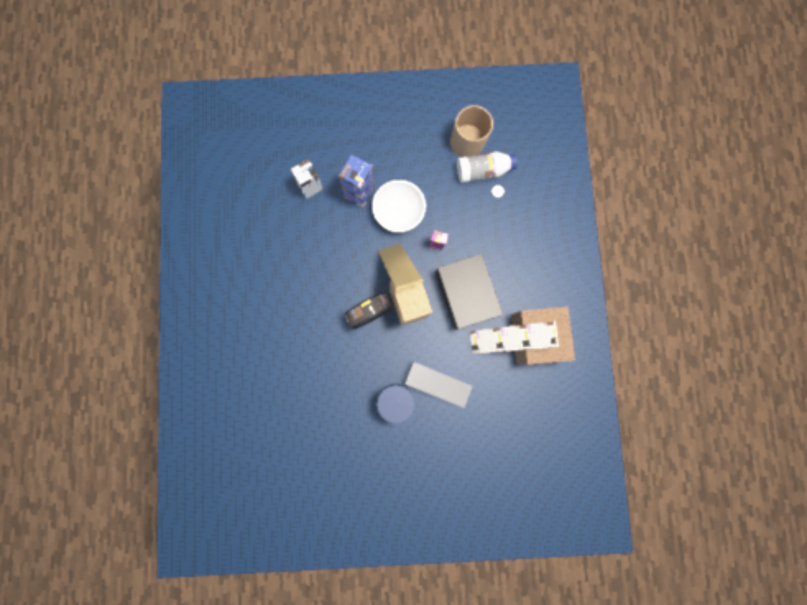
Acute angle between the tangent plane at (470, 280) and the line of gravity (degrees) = 90
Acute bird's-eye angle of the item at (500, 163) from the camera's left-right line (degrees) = 10
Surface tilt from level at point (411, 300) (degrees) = 0
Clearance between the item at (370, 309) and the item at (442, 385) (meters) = 0.10
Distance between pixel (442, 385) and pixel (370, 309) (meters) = 0.20
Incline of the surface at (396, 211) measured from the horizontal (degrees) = 1
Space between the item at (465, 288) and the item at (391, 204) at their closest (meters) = 0.09
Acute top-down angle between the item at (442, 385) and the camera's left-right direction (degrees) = 22
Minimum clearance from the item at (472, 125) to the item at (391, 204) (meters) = 0.12
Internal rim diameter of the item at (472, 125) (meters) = 0.06
